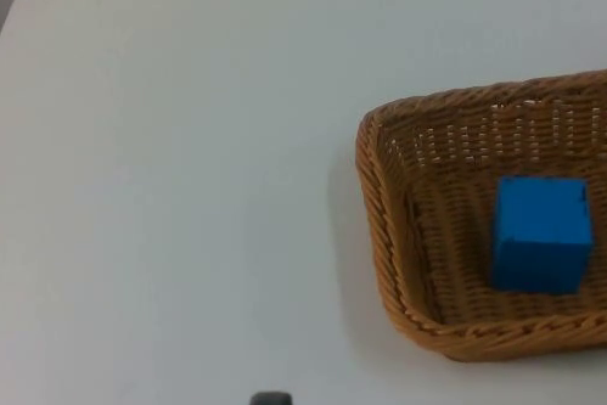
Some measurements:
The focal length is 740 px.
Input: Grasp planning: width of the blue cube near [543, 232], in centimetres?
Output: around 5.4 cm
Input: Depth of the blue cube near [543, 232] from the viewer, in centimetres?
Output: around 42.1 cm
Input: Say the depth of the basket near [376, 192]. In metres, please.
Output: around 0.448 m
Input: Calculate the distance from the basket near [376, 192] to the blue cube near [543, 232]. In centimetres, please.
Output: around 9.8 cm
